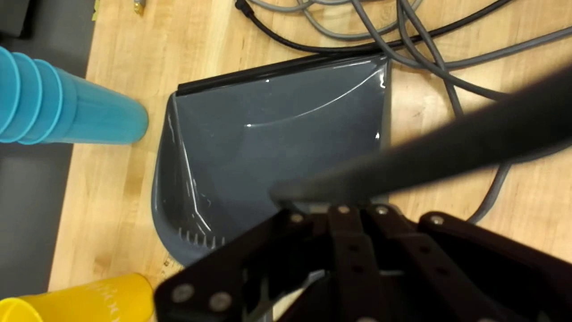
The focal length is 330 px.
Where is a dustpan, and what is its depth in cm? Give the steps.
Location: (268, 130)
Endpoints: (151, 194), (385, 55)
Span in the image = sqrt((385 - 151)^2 + (194 - 55)^2) = 272 px
True span: about 25.7 cm
Distance = focal length * true span / span in the image = 330 * 25.7 / 272 = 31.2 cm
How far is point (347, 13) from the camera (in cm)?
31.5
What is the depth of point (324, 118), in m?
0.312
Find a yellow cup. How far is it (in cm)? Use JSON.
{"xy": [94, 299], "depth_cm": 30.9}
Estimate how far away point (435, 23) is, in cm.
28.8
